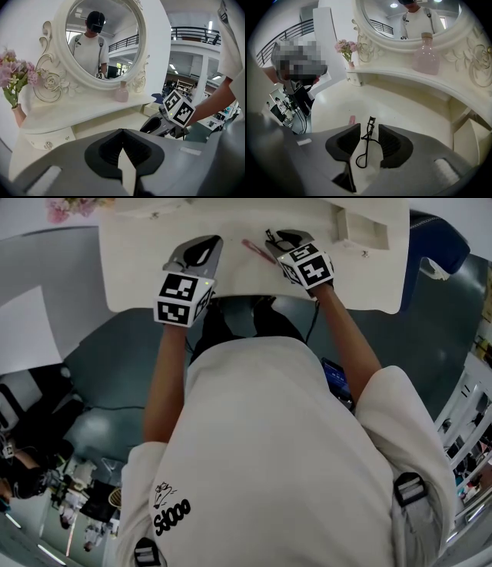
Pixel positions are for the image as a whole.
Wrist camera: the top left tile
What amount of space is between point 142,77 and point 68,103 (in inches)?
18.67

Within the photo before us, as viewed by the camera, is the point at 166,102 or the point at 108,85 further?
the point at 108,85

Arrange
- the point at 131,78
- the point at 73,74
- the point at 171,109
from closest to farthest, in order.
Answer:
1. the point at 171,109
2. the point at 73,74
3. the point at 131,78

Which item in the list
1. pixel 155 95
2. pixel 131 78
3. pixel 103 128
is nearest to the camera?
pixel 103 128

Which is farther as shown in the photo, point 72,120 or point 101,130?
point 101,130

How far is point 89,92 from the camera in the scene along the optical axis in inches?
10.80

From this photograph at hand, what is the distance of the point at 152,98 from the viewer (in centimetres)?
46.9

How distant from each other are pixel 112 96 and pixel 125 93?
70 millimetres

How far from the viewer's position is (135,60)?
0.400m

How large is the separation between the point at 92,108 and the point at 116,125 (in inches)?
5.50

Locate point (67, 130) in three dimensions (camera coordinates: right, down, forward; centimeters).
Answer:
(-16.3, 9.7, 14.5)

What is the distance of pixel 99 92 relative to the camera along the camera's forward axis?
12.00 inches

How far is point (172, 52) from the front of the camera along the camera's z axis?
7.140ft

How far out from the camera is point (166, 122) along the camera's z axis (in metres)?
0.173

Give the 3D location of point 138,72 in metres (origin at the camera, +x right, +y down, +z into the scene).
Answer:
(0.108, -0.176, 0.414)

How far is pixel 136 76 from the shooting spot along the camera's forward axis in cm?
43.0

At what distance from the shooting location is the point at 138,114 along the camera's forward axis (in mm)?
412

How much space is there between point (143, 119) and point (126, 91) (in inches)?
7.69

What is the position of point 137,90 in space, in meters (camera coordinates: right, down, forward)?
(0.117, -0.058, 0.486)

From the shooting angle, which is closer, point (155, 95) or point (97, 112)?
point (97, 112)

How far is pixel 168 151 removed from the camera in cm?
3.9

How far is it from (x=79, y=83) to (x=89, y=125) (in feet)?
0.612

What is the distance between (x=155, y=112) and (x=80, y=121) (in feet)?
1.230
